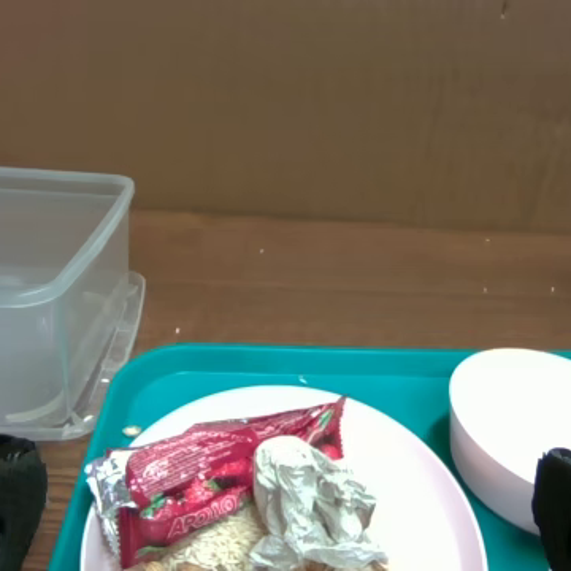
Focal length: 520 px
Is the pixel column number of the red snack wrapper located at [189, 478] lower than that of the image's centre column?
yes
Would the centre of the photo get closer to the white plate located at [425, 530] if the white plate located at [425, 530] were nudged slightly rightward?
no
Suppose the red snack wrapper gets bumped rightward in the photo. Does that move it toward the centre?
yes
